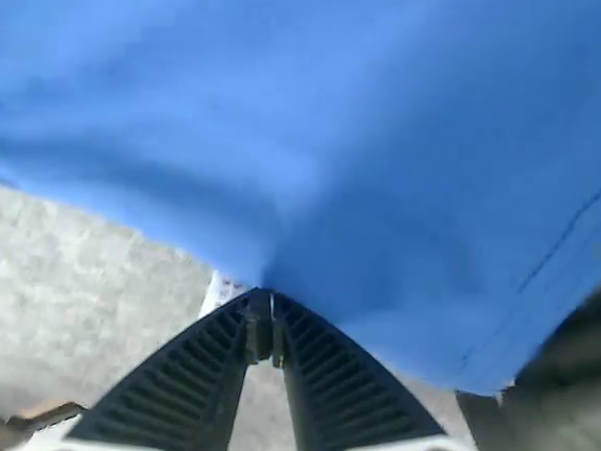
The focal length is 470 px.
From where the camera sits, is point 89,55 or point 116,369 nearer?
point 89,55

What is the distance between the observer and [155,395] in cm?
9.0

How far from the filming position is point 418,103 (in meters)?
0.120

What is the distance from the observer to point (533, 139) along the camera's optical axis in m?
0.121

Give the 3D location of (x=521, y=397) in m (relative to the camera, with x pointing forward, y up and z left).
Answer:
(0.141, -0.051, -0.066)

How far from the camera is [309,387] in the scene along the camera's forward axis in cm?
9.5

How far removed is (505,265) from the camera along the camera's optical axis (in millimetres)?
138

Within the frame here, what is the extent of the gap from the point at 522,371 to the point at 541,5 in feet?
0.339

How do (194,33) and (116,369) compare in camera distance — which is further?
(116,369)

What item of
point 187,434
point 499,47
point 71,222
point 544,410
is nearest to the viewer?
point 187,434

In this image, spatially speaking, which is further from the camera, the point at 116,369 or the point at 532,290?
the point at 116,369

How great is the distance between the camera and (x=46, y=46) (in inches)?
4.71

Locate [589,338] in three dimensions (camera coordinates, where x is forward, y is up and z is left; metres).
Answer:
(0.135, -0.033, -0.083)

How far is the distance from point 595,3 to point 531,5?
0.043 ft

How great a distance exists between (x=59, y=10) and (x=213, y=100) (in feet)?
0.136

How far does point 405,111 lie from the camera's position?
0.121 m

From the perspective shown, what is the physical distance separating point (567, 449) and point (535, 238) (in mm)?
64

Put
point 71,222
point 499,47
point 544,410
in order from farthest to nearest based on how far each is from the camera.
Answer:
point 71,222, point 544,410, point 499,47

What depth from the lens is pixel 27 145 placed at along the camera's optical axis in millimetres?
135

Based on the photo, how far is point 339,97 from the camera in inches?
4.62

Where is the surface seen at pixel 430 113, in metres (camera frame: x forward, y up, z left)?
(0.121, 0.029, -0.033)

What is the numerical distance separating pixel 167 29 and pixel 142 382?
0.267 ft
